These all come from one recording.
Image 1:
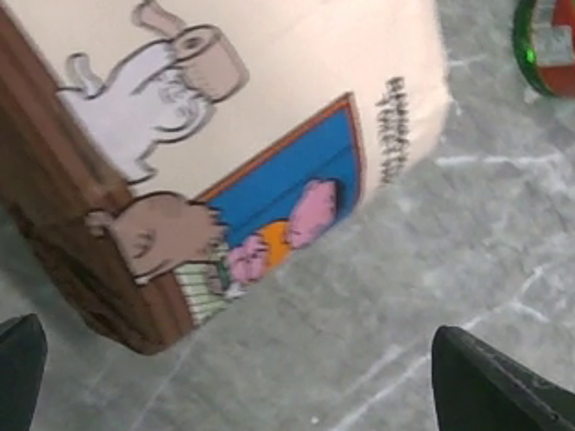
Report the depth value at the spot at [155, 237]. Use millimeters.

Around 154 mm.

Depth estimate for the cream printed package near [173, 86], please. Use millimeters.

Around 152 mm.

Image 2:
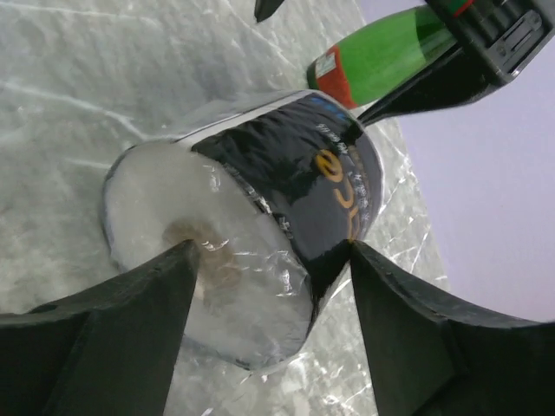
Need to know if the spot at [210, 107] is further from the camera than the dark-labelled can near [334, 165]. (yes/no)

Yes.

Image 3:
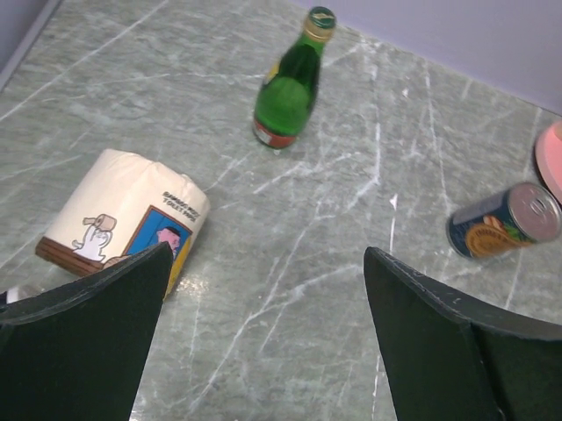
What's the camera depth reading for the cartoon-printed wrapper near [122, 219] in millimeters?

Around 275 mm.

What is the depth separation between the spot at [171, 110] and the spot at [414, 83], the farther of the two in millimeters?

Around 126 mm.

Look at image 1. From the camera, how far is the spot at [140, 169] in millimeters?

Around 149 mm.

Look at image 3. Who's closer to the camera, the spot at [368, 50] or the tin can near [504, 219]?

The tin can near [504, 219].

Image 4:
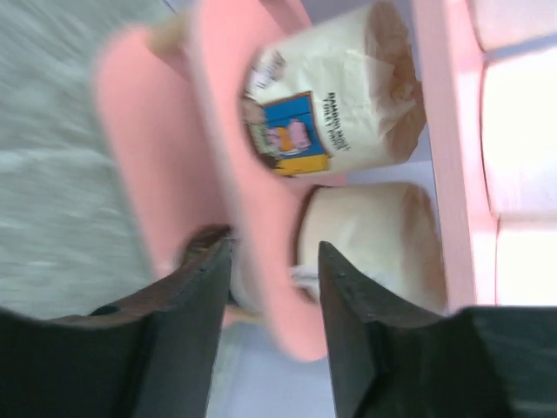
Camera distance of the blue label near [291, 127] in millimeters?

Around 255 mm.

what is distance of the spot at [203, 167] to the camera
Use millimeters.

Around 453 mm.

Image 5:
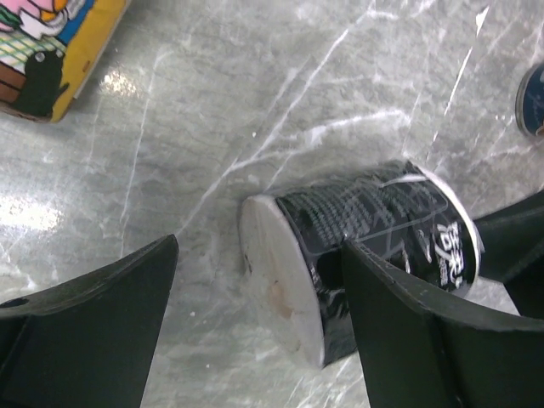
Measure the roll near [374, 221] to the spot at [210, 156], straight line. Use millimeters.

Around 105 mm.

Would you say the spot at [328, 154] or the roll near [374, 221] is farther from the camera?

The spot at [328, 154].

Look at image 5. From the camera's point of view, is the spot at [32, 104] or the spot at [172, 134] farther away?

The spot at [172, 134].

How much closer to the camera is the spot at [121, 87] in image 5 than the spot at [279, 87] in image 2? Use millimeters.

129 mm.

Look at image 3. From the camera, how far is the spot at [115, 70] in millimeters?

Around 433 mm.

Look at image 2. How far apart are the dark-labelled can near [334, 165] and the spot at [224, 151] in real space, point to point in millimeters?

Around 48 mm.

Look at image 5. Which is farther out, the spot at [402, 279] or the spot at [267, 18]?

The spot at [267, 18].

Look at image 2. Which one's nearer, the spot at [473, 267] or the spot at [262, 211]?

The spot at [262, 211].

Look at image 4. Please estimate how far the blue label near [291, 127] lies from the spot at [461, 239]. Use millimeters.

Around 138 mm.

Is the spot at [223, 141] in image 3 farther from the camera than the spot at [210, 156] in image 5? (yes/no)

Yes.

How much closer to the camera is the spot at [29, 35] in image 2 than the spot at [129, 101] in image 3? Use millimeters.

272 mm.

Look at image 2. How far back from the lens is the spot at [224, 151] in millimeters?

Around 114 mm.

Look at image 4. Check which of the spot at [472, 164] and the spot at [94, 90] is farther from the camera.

The spot at [94, 90].

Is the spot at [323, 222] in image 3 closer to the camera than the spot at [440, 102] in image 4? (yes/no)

No.

